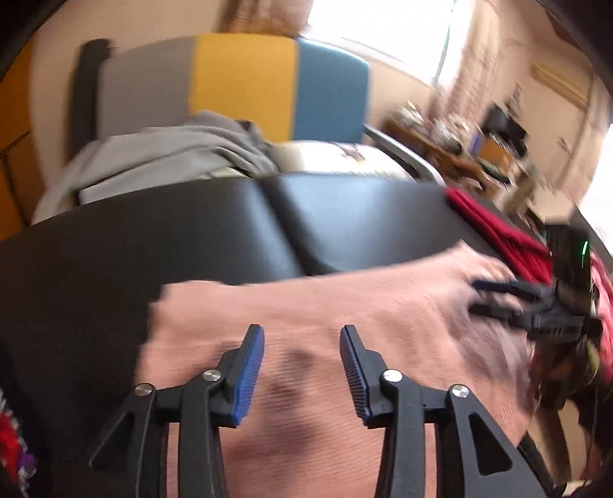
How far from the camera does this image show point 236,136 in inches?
24.41

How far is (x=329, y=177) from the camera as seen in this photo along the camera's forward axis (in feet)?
1.42

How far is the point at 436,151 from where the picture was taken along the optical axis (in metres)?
0.98

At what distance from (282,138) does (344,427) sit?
92.1cm

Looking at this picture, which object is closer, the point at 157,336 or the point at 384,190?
the point at 157,336

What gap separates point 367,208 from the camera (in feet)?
1.23

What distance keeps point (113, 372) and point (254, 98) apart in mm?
875

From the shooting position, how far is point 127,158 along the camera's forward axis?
461mm

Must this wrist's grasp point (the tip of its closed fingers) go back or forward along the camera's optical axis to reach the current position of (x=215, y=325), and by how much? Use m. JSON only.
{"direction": "forward", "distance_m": 0.031}

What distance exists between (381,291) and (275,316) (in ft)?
0.32

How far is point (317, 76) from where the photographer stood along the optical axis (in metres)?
0.70

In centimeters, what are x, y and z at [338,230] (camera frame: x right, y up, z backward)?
(5.1, 5.0, -31.8)

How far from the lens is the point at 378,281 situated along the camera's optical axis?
0.707ft

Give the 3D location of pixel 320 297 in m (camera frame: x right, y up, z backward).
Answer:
(0.016, -0.024, -0.194)

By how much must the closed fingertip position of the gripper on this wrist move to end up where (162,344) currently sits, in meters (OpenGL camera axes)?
(-0.101, -0.021, -0.015)

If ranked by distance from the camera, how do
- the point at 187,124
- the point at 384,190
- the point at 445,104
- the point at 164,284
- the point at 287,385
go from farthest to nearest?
the point at 445,104, the point at 187,124, the point at 384,190, the point at 164,284, the point at 287,385

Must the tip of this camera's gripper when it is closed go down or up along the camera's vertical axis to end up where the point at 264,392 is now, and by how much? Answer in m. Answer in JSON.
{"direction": "down", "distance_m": 0.043}

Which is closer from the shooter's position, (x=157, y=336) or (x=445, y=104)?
(x=157, y=336)

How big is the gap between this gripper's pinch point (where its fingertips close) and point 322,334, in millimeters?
39

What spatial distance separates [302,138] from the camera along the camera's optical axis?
845mm

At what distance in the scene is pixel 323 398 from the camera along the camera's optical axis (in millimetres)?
133

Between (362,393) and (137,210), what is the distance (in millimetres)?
362

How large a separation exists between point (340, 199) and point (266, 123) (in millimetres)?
596

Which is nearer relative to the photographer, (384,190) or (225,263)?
(225,263)

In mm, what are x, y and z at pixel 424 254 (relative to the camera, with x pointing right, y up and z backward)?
(184, 20, -319)

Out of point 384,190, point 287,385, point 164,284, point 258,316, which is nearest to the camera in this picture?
point 287,385

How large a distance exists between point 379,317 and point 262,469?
0.464ft
